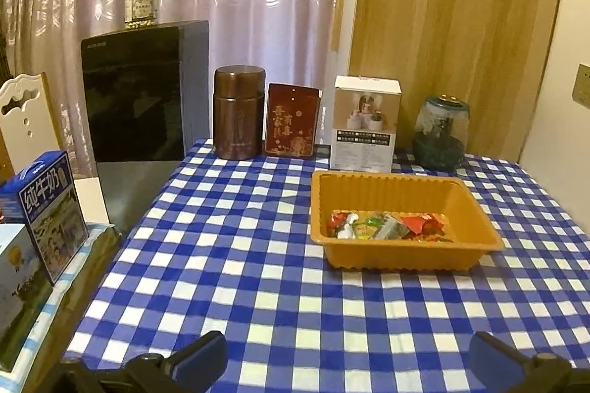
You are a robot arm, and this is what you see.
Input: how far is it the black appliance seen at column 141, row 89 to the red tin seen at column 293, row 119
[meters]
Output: They're about 0.468 m apart.
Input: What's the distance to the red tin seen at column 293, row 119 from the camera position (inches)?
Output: I'd estimate 29.8 in.
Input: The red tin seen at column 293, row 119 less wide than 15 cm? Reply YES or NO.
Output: YES
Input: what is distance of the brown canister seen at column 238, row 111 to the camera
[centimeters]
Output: The camera is 71.8 cm from the brown canister seen at column 238, row 111.
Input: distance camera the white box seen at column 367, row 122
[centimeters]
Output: Looks like 73.2 cm.
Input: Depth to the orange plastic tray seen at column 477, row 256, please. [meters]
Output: Depth: 0.524 m.
